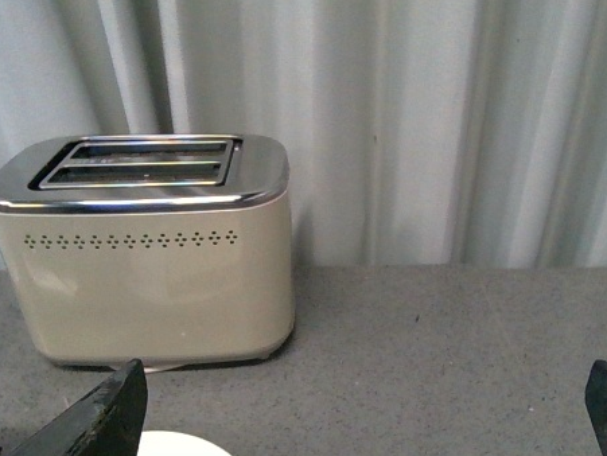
In camera coordinates, pixel (419, 238) has a depth of 68.4 cm.
By my estimate, pixel (530, 338) is 54.7 cm from the camera.
The camera is separated from pixel (50, 136) by 59.3 cm.
Measured from the camera, pixel (143, 205) is 41.5 cm away.
The scene depth at pixel (604, 436) is 9.1 cm.
